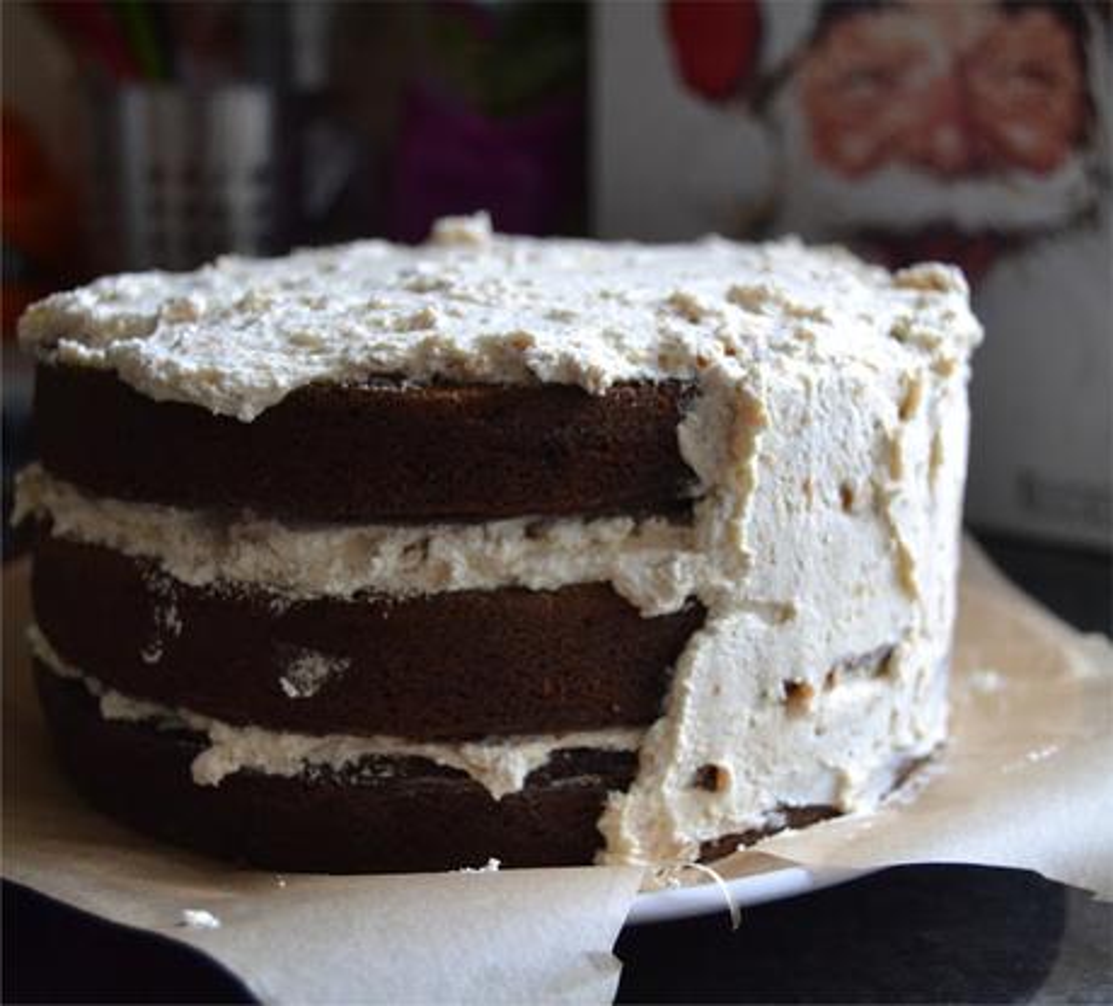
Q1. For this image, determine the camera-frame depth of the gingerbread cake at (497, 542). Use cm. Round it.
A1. Around 59 centimetres

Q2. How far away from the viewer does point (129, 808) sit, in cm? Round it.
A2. Around 64 centimetres

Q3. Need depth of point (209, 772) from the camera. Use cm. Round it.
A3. Around 61 centimetres

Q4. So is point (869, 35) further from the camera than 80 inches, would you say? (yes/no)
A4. No

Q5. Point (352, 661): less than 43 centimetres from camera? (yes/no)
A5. No

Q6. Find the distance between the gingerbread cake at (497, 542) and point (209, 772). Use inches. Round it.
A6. Around 3 inches

